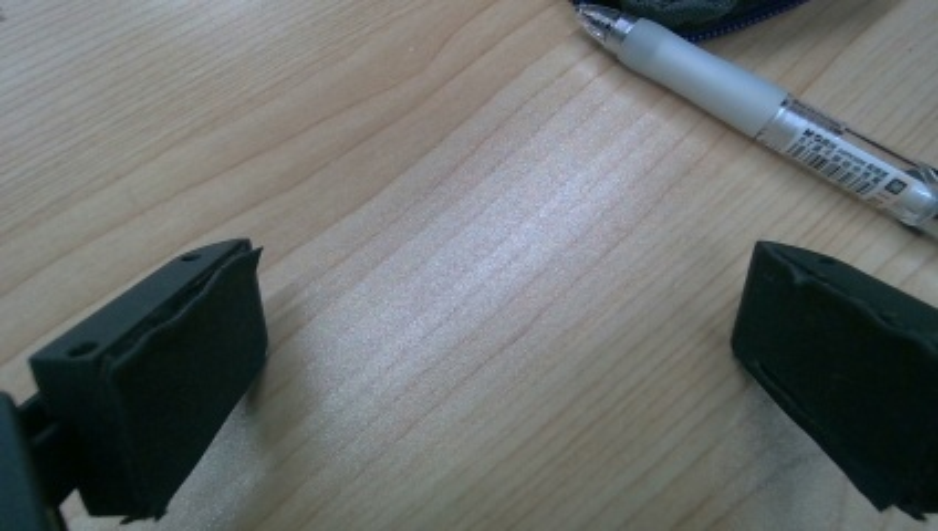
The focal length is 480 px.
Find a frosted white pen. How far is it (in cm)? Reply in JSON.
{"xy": [888, 180], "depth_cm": 10.4}
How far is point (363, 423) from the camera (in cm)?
9.2
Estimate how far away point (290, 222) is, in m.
0.108
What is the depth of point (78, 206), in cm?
10.9
